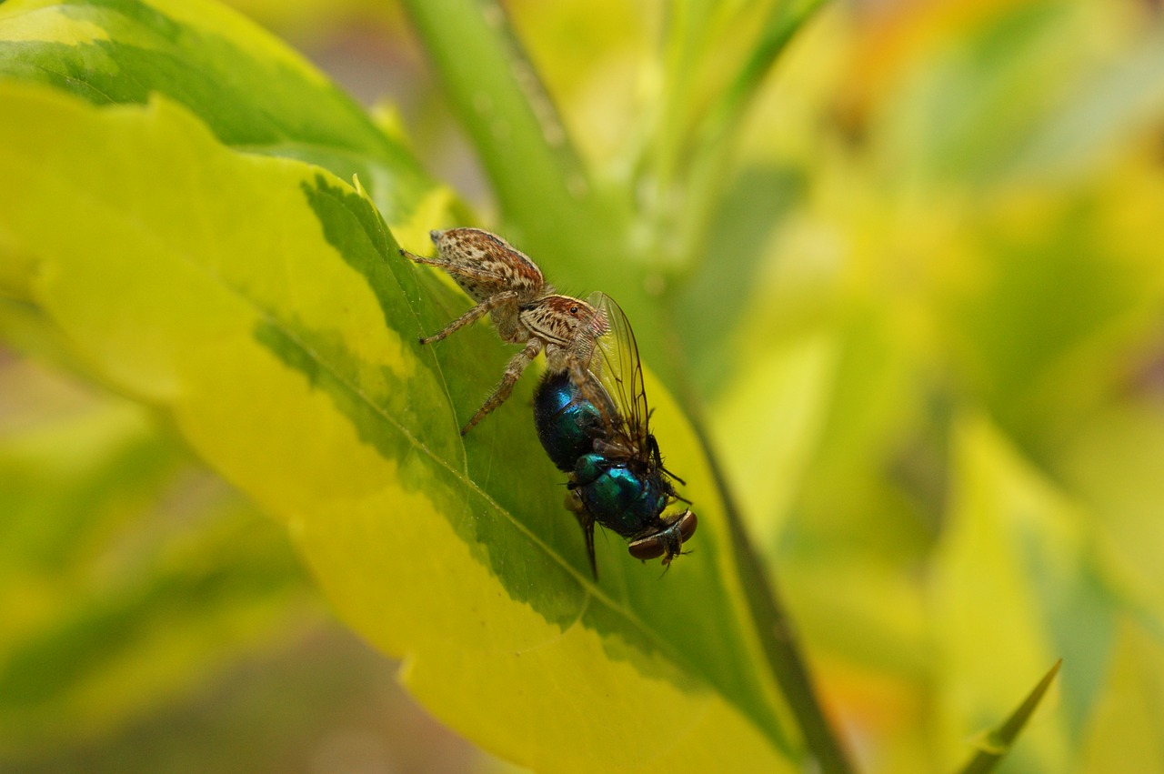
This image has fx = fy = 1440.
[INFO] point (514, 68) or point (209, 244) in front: point (209, 244)
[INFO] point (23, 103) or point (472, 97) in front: point (23, 103)
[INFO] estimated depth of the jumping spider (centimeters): 6.7
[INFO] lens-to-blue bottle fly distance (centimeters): 5.9
